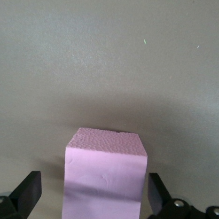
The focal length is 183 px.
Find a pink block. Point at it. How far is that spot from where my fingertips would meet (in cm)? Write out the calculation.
Where the fingertips would meet: pixel (94, 182), depth ≈ 16.4 cm
Pink block: pixel (105, 181), depth ≈ 13.5 cm
Ahead = object depth - fingertip depth = 13.5 - 16.4 = -2.9 cm
Right of the fingertips ≈ 1.0 cm
Down from the fingertips ≈ -1.2 cm
Distance = √(ahead² + right² + down²) = √((-2.9)² + 1.0² + (-1.2)²) = 3.3 cm
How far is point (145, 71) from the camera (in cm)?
17.8
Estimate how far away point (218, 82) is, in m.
0.18
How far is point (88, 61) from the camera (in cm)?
17.8
